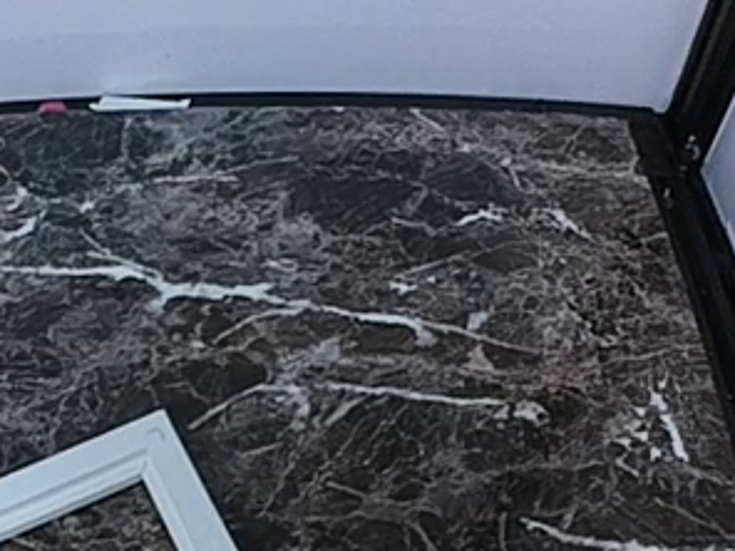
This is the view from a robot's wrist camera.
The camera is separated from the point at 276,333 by 0.412 m.
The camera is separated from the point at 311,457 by 0.371 m.
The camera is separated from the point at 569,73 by 0.557 m.
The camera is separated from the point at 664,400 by 0.405 m.
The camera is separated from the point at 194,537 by 0.332 m.
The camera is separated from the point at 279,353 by 0.405 m.
